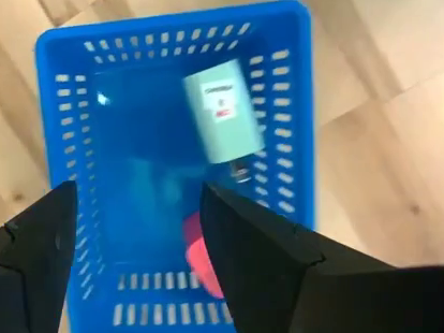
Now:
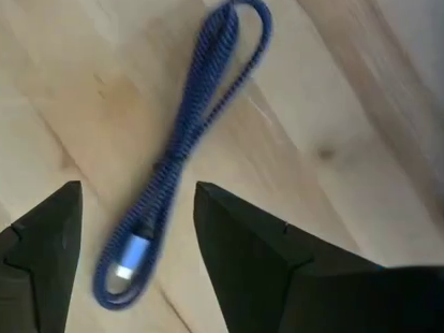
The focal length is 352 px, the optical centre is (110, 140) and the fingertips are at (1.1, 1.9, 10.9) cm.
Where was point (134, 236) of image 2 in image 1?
out of view
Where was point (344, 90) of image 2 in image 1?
[24, 155]
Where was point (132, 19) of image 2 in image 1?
out of view
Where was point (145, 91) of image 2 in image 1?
out of view
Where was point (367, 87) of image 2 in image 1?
[37, 153]
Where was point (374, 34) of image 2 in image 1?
[38, 119]
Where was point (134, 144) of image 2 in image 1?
out of view
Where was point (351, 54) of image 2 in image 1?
[25, 130]
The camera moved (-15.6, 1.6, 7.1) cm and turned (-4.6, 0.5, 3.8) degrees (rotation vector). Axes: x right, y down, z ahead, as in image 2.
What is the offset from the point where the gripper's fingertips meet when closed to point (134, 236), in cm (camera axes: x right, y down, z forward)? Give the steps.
Same point in image 1: out of view, so can't triangulate
Depth ≈ 16.4 cm
Right of the camera = (x − centre x) × depth / focal length = (134 − 110) × 16.4 / 352 = 1.1 cm
Down from the camera = (y − centre y) × depth / focal length = (236 − 140) × 16.4 / 352 = 4.5 cm
Offset = (right, down, depth) − fingertips = (1.1, 4.5, 16.4) − (1.1, 1.9, 10.9) = (0.0, 2.6, 5.5) cm
Between the fingers? no
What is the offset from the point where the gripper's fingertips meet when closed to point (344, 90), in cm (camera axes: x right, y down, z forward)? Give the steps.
Same point in image 1: (24, 155)
Lens distortion: small
With the camera's turn undone = (24, 155) rotated by (4.6, -0.5, -3.8) degrees = (21, 133)
Shift in x = 21 − 344 = -323 px
Pixels from centre = 21 − 110 = -89 px
Depth = (focal length × move right − pixels from centre × move ahead) / shift = (352 × (-15.6) − (-89) × 7.1) / (-323) = (-5491.2 − (-631.9)) / (-323) = -4859.3 / (-323) = 15.0 cm
Right of the camera = (x − centre x) × depth / focal length = (344 − 110) × 15.0 / 352 = 10.0 cm
Down from the camera = (y − centre y) × depth / focal length = (90 − 140) × 15.0 / 352 = -2.1 cm
Offset = (right, down, depth) − fingertips = (10.0, -2.1, 15.0) − (1.1, 1.9, 10.9) = (8.9, -4.0, 4.1) cm
Between the fingers? no
